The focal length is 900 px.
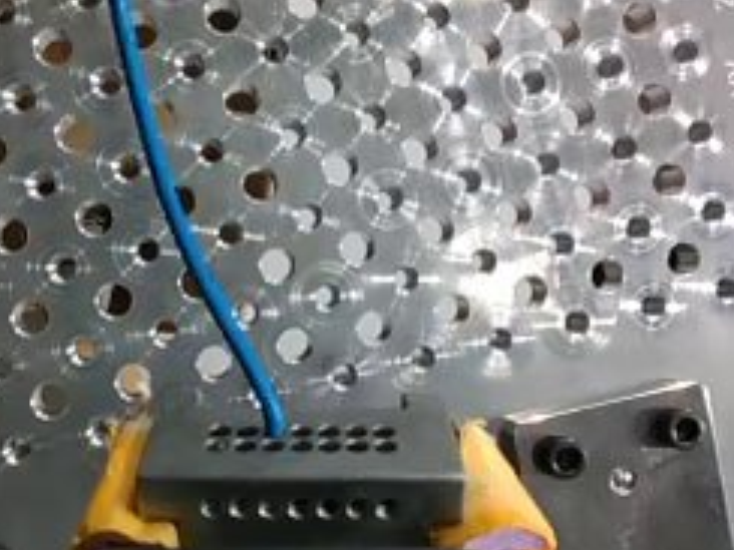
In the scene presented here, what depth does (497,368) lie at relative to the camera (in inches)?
9.01

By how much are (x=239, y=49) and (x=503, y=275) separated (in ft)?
0.277

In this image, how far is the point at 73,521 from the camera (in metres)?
0.209

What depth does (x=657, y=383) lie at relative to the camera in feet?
0.776

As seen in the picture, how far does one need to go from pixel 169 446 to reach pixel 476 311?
12.6cm

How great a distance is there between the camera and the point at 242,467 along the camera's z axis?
0.361 ft

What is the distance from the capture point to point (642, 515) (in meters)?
0.232

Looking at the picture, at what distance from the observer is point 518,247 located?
0.230 m

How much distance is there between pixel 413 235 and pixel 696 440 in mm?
85

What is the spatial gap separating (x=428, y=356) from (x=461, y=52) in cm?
7.4

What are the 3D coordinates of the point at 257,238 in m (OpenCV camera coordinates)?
(-0.026, -0.009, 0.217)

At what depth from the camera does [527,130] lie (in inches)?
9.05

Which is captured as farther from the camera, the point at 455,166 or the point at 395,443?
the point at 455,166

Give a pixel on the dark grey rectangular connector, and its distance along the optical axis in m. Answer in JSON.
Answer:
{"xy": [302, 467], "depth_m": 0.111}

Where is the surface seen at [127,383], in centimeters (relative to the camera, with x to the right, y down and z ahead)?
(-5.7, 2.6, 21.2)

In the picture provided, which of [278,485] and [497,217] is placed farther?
[497,217]

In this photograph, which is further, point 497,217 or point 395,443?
point 497,217

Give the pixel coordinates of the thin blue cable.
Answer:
[163,172]

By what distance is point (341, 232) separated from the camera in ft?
0.727
